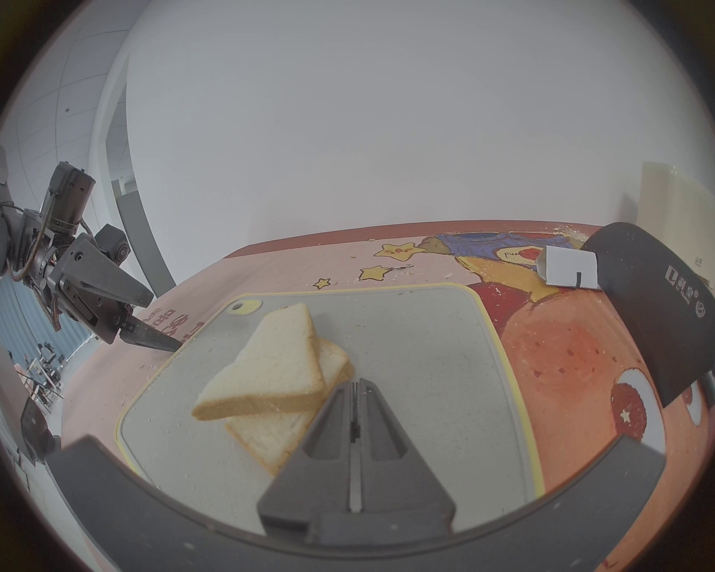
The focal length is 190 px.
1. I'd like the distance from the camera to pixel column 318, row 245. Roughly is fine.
That's 35 cm.
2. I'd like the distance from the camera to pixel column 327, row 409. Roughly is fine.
That's 6 cm.
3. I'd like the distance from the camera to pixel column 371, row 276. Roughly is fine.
That's 20 cm.
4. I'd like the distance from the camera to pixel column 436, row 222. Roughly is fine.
That's 34 cm.
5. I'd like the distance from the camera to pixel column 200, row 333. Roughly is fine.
That's 16 cm.
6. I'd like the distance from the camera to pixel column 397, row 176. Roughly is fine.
That's 33 cm.
